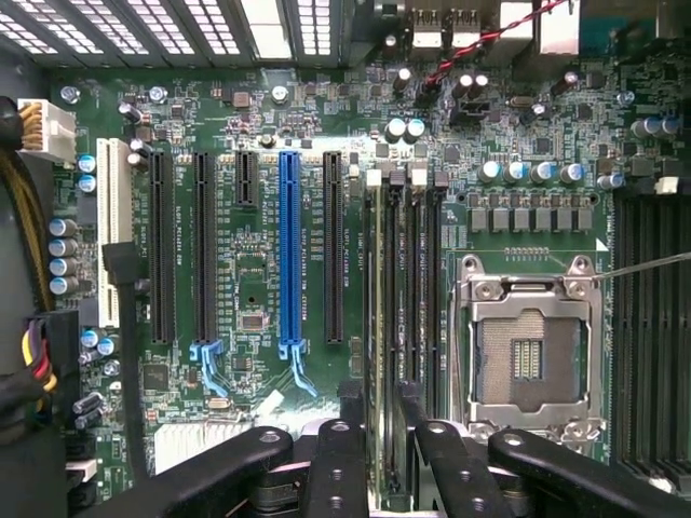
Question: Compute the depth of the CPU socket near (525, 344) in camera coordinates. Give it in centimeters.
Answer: It's 20.8 centimeters away.

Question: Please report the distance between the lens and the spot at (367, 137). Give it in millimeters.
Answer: Around 207 millimeters.

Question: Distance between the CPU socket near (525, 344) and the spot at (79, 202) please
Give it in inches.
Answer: The distance is about 8.9 inches.

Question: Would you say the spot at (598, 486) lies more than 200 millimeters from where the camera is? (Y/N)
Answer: N

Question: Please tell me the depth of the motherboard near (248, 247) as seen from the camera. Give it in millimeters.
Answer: Roughly 207 millimeters from the viewpoint.

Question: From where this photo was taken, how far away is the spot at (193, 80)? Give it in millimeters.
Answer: The spot at (193, 80) sits about 204 millimeters away.

